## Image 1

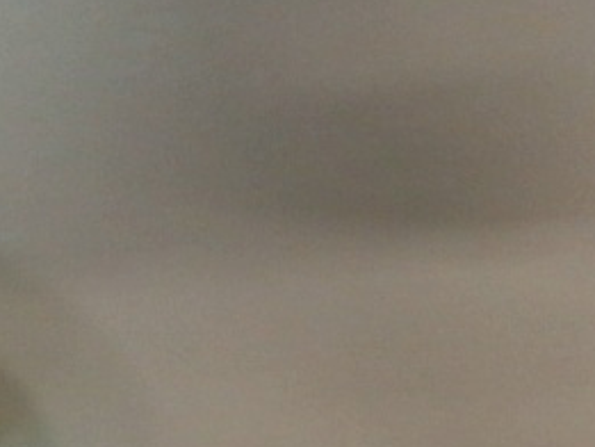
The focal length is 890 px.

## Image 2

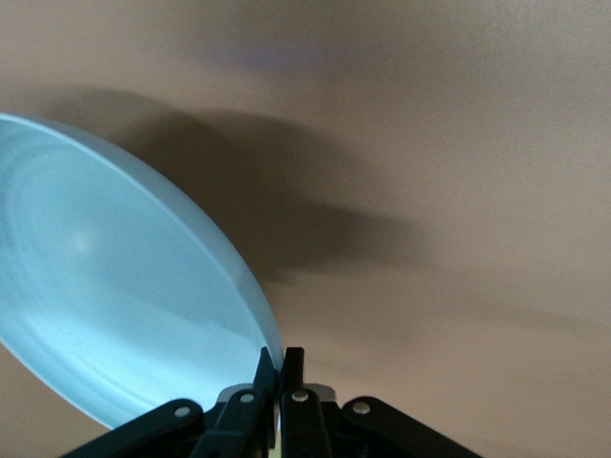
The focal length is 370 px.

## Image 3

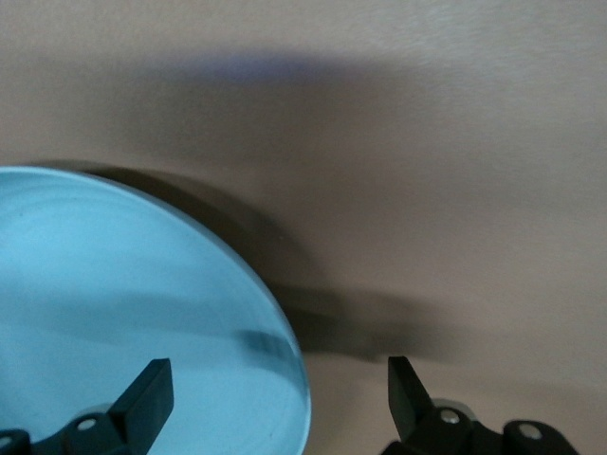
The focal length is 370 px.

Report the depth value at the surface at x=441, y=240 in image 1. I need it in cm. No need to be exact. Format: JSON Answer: {"answer_cm": 29}
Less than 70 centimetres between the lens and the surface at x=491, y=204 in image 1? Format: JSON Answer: {"answer": true}
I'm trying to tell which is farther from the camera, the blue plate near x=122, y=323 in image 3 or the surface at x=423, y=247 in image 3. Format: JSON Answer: {"answer": "blue plate near x=122, y=323 in image 3"}
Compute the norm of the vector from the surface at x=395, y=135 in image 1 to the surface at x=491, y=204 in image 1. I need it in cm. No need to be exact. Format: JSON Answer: {"answer_cm": 4}
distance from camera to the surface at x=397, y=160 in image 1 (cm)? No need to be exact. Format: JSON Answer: {"answer_cm": 28}
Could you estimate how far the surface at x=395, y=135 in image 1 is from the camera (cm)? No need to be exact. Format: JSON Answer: {"answer_cm": 27}
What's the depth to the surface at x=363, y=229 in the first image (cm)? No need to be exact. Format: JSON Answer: {"answer_cm": 30}
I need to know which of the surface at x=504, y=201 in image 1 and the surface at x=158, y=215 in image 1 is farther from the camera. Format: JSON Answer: {"answer": "surface at x=158, y=215 in image 1"}
